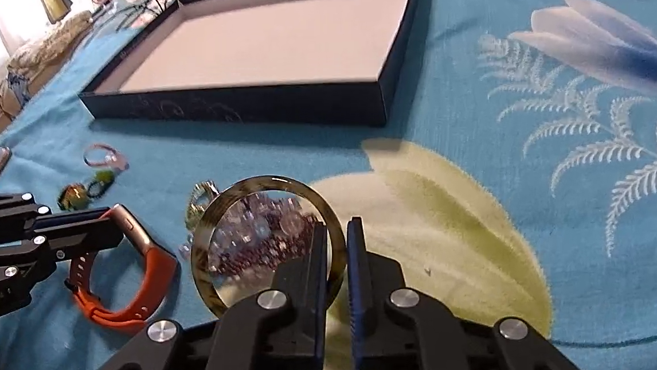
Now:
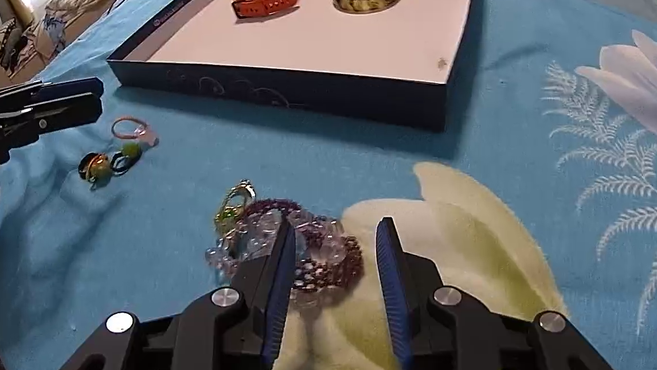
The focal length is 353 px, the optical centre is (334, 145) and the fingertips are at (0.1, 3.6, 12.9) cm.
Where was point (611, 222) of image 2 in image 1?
[560, 160]
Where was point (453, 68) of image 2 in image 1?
[389, 59]
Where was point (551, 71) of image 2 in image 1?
[484, 41]
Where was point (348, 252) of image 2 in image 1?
[307, 224]
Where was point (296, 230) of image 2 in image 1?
[257, 214]
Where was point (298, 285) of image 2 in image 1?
[266, 262]
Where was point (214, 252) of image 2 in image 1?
[186, 247]
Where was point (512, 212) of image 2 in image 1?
[459, 167]
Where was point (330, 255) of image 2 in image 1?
[290, 229]
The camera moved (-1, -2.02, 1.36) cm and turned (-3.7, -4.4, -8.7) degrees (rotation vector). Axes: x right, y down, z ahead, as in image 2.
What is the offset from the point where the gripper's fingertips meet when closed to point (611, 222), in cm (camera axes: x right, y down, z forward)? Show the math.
Same point in image 1: (560, 160)
Lens distortion: too large to triangulate
Depth by eye ≈ 12.3 cm
Right of the camera ≈ 12.8 cm
Down from the camera ≈ 3.6 cm
Offset = (right, down, depth) − fingertips = (12.8, 3.6, 12.3) − (0.1, 3.6, 12.9) = (12.7, 0.0, -0.6) cm
Between the fingers? no
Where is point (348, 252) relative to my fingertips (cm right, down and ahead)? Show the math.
Same point in image 1: (307, 224)
Lens distortion: small
Corrected for the turn = (307, 224) rotated by (3.7, 4.4, 8.7) degrees = (324, 197)
Shift in y = 197 − 252 = -55 px
Pixels from centre = 197 − 145 = 52 px
Depth = (focal length × move down − pixels from centre × move ahead) ÷ shift = (353 × (-2.02) − 52 × 1.36) ÷ (-55) = (-713.06 − 70.72) ÷ (-55) = -783.78 ÷ (-55) = 14.3 cm
Right of the camera ≈ 0.6 cm
Down from the camera ≈ 4.5 cm
Offset = (right, down, depth) − fingertips = (0.6, 4.5, 14.3) − (0.1, 3.6, 12.9) = (0.5, 0.9, 1.4) cm
Between the fingers? maybe
